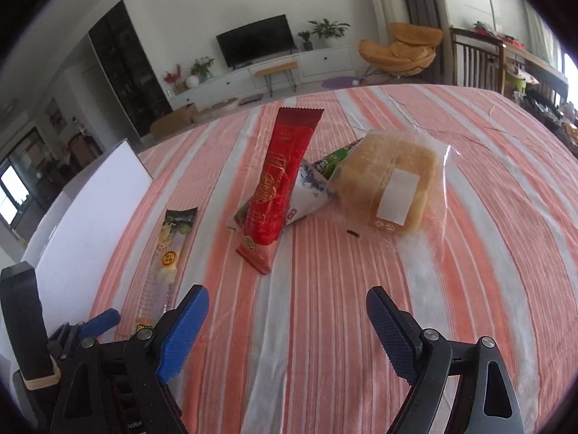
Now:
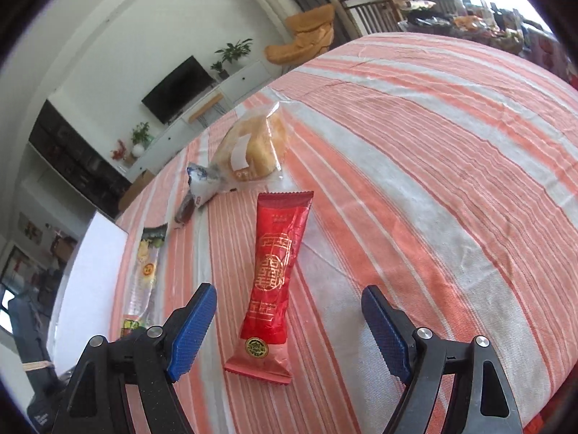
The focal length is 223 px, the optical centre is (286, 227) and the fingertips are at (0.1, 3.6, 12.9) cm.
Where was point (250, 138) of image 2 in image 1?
[417, 183]
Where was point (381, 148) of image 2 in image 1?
[523, 280]
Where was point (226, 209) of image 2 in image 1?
[329, 248]
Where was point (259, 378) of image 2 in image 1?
out of view
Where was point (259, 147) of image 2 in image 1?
[422, 203]
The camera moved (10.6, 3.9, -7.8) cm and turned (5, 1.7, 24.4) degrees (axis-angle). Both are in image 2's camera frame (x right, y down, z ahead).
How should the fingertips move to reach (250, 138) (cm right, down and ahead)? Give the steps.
Same point in image 1: (417, 183)
Lens distortion: too large to triangulate
Depth by eye ~ 21.5 cm
Right of the camera ~ -3.7 cm
Down from the camera ~ -9.1 cm
Offset = (right, down, depth) - fingertips = (-3.7, -9.1, 21.5) - (0.1, 3.6, 12.9) = (-3.8, -12.7, 8.6) cm
Between the fingers? no
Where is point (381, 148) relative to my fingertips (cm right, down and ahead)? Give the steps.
Same point in image 1: (523, 280)
Lens distortion: too large to triangulate
Depth by eye ~ 18.0 cm
Right of the camera ~ 8.6 cm
Down from the camera ~ -7.1 cm
Offset = (right, down, depth) - fingertips = (8.6, -7.1, 18.0) - (0.1, 3.6, 12.9) = (8.5, -10.7, 5.1) cm
Between the fingers? no
